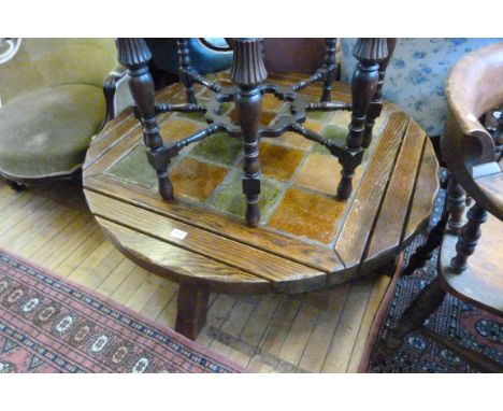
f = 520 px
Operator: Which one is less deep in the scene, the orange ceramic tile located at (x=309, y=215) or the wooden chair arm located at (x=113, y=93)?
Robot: The orange ceramic tile
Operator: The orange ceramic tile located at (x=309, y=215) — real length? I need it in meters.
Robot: Approx. 0.157m
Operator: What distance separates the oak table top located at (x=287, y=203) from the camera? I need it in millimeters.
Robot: Approx. 1280mm
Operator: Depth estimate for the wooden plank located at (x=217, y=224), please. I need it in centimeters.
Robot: Approx. 123.3cm
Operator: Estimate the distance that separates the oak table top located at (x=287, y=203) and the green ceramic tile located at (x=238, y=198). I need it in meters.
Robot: Approx. 0.125m
